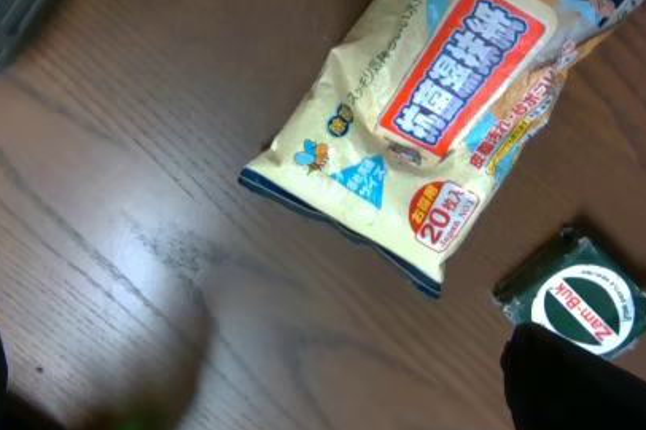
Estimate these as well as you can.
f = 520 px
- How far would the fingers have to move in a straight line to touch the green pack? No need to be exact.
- It measures 273 millimeters.
